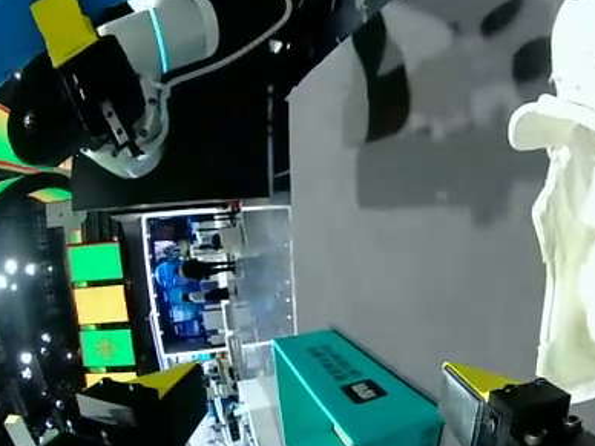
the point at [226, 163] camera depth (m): 2.18
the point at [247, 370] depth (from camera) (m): 5.84
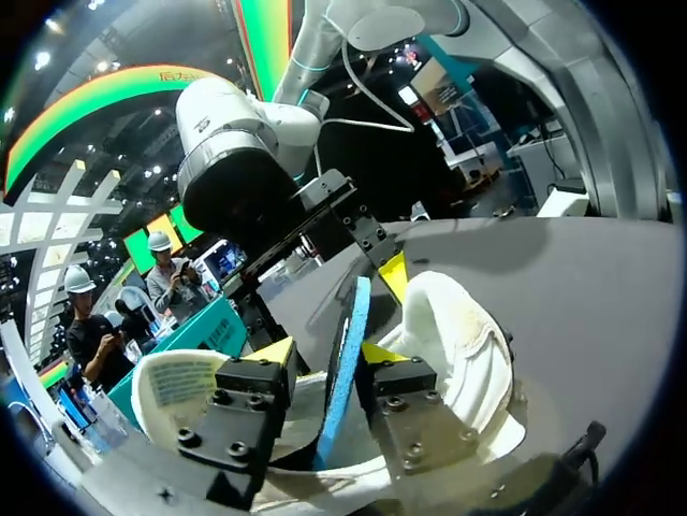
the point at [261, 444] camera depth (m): 0.04
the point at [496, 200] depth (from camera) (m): 2.10
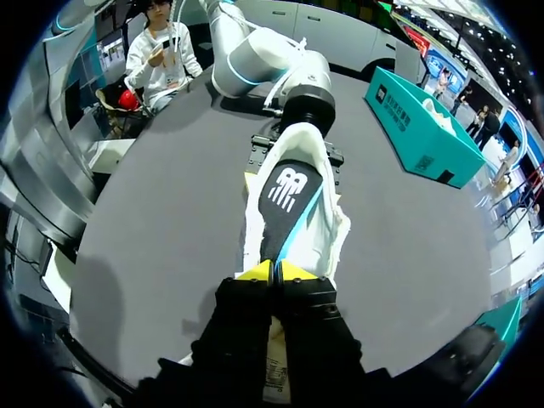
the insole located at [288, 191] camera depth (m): 0.16
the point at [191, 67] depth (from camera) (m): 0.93
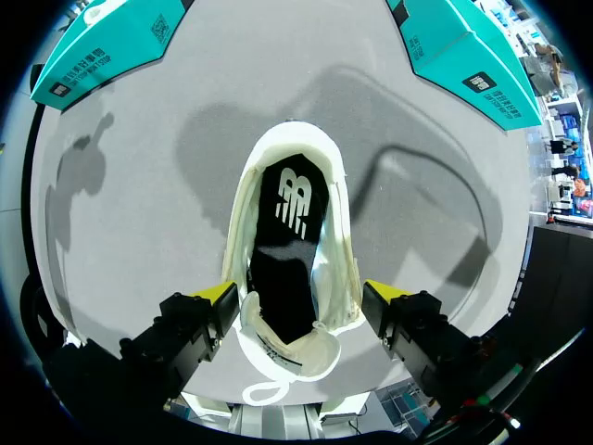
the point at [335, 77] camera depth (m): 0.21
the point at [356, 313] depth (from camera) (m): 0.11
